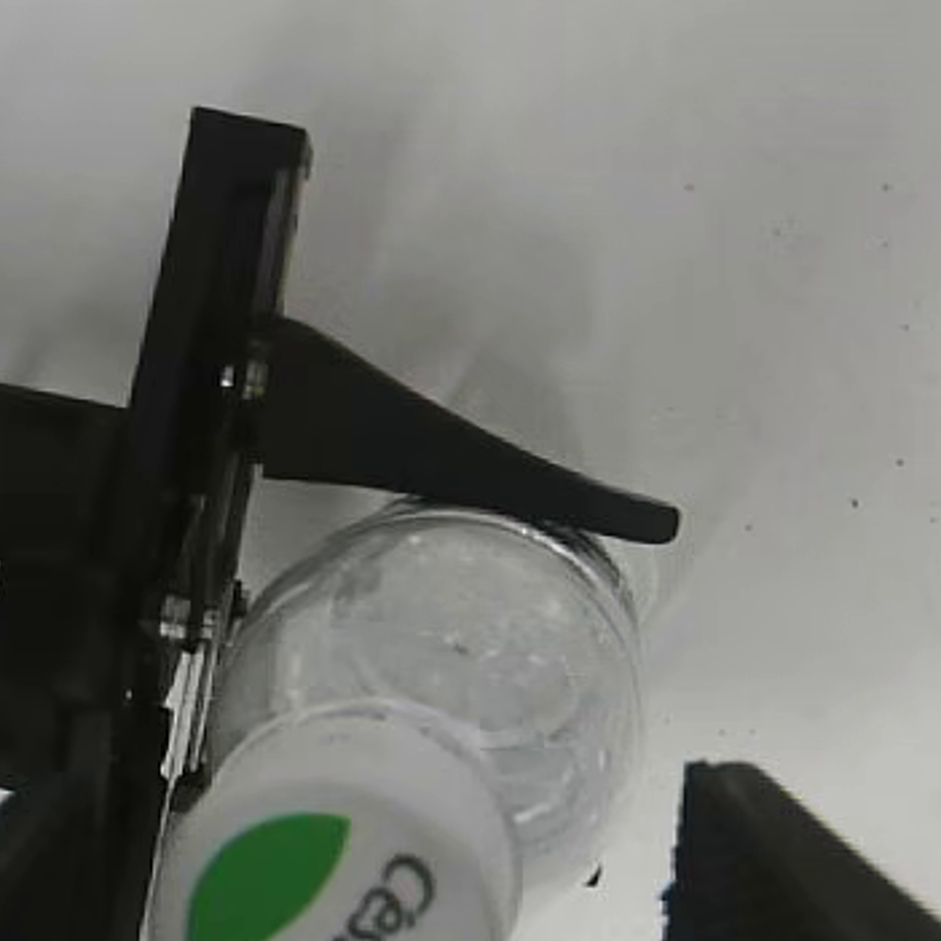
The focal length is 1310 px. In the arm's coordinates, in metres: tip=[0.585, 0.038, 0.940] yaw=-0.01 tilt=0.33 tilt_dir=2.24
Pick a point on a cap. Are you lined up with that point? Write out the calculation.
Cap: at (331, 915)
Going straight down, the gripper lands at: (387, 870)
Gap right in the image ≈ -0.004 m
Gap up in the image ≈ -0.001 m
Image right, in the arm's axes = (cos(yaw), sin(yaw)) = (cos(-0.01), sin(-0.01)) = (1.000, -0.010)
Image up, in the arm's axes = (-sin(yaw), cos(yaw)) = (0.010, 1.000)
Move = gap right * image right + gap up * image up = -0.004 * (1.000, -0.010) + (-0.001) * (0.010, 1.000) = (-0.004, -0.001) m
New position = tip + move = (0.585, 0.038) + (-0.004, -0.001) = (0.581, 0.037) m
Distance to move = sqrt((-0.004)^2 + (-0.001)^2) = 0.004 m
Lined up (within 0.02 m)? 0.004 < 0.02, so yes
